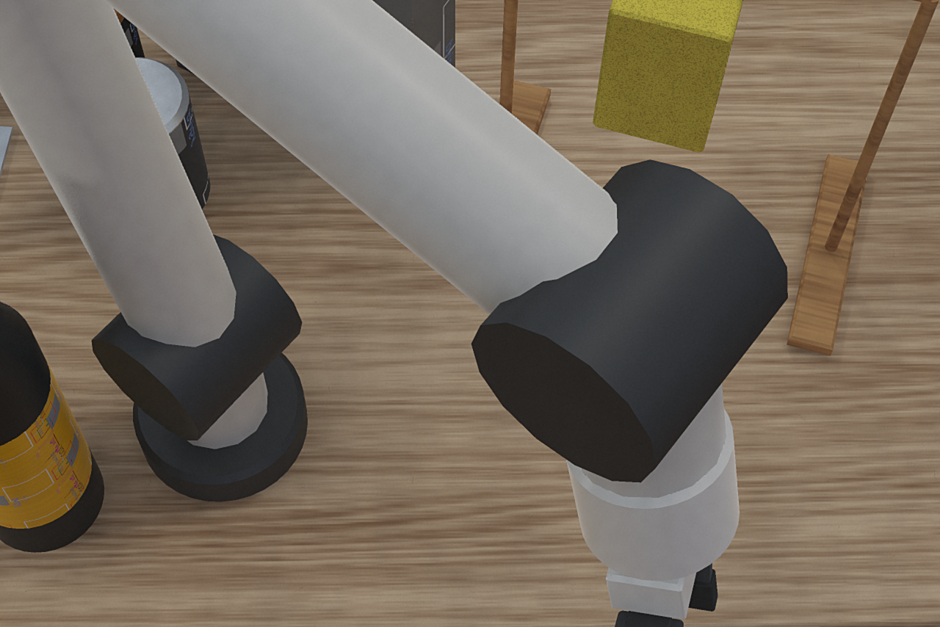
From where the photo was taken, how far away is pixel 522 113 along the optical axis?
3.633ft

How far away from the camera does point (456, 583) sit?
0.939 metres

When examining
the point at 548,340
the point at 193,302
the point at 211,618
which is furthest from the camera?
the point at 211,618

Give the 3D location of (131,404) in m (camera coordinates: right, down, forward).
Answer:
(-0.224, 0.060, 0.998)

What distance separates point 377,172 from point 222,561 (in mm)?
466

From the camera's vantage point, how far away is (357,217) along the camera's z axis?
1.074m

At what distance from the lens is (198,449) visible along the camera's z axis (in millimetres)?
944

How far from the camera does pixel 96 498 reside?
0.948 m

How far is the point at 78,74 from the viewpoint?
0.681 meters

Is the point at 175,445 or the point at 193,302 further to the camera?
the point at 175,445

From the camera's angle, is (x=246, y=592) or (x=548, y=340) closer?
(x=548, y=340)

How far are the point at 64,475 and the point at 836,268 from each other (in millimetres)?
530

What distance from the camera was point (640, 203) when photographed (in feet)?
1.814

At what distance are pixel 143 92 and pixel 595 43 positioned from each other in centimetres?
50.9

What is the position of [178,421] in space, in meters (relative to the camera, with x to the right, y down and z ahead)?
(-0.167, 0.062, 0.867)

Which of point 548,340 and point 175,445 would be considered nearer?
point 548,340

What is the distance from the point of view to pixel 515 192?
54.0cm

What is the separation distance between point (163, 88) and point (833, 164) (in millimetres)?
475

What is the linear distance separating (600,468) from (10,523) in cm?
46.9

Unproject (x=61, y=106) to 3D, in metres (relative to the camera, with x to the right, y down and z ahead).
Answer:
(-0.187, -0.095, 0.691)

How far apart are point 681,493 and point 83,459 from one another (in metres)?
0.445

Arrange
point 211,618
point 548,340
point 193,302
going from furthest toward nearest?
point 211,618 > point 193,302 > point 548,340

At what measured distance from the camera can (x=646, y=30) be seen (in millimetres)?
860
